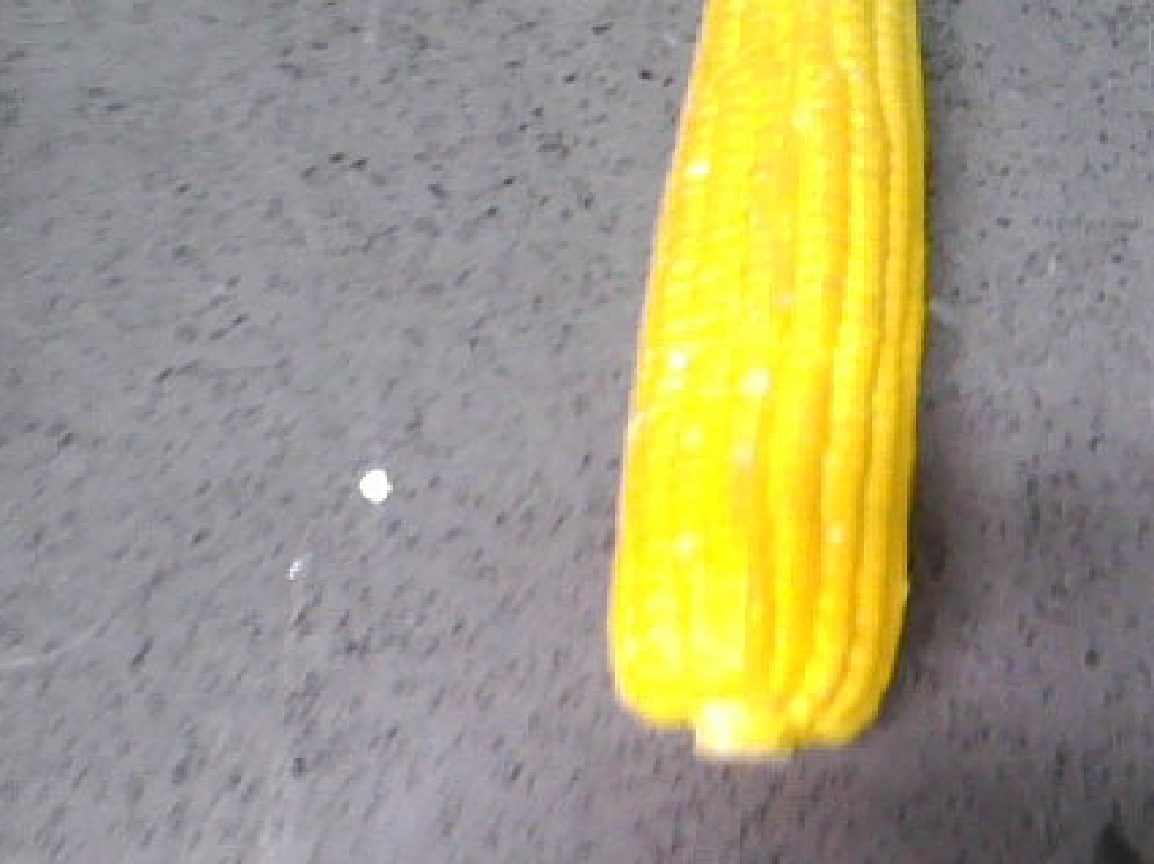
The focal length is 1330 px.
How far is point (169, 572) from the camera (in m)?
0.263
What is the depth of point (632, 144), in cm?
28.1
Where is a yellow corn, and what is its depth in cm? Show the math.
Pixel: (759, 575)
Endpoints: (637, 366), (915, 384)
Size in the image = sqrt((915 - 637)**2 + (384 - 366)**2) = 279 px
True size ~ 4.9 cm
Distance from the camera = focal length * true size / size in the image = 1330 * 4.9 / 279 = 23.4 cm
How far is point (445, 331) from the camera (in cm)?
27.3
